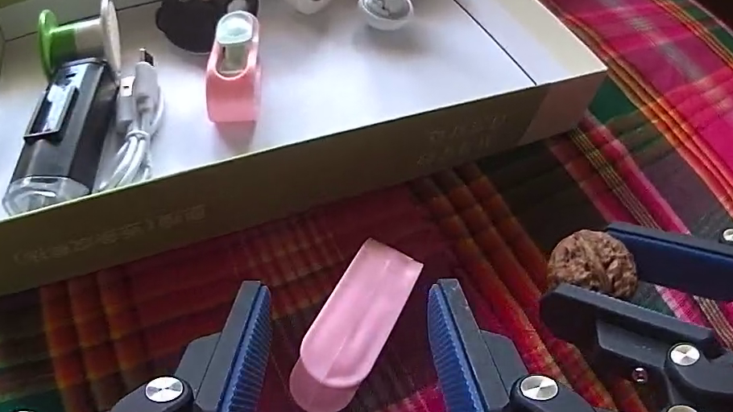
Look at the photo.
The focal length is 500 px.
> How wide is the pink oblong case, for grasping purposes in cm? Round it. Number only.
2
> i need the depth for the pink oblong case
I need it in cm. Round it. Number only.
11
> Report the depth value at the walnut. I need it in cm. Round it. Number only.
13
> Straight-line distance, the walnut near (592, 262) to the pink oblong case near (354, 329) in cm? Round it. Number only.
7
> I'd like the distance from the camera to the green-sided box. I need it in cm. Round it. Number only.
14
